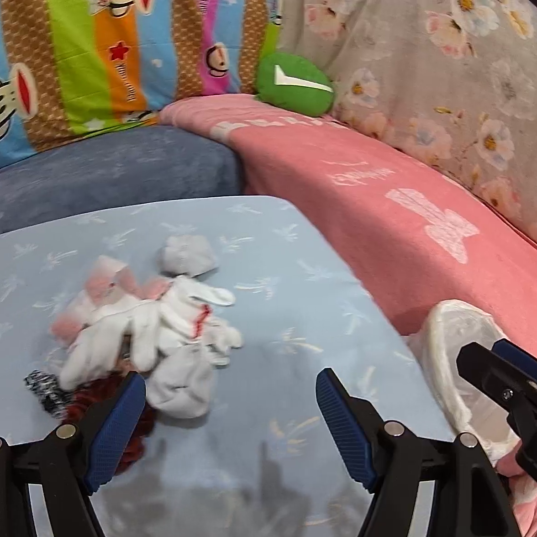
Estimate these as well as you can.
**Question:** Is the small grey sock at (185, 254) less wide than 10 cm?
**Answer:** yes

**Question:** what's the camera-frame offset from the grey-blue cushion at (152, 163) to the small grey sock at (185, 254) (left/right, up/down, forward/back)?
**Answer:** right by 13.7 cm, down by 27.3 cm, back by 29.8 cm

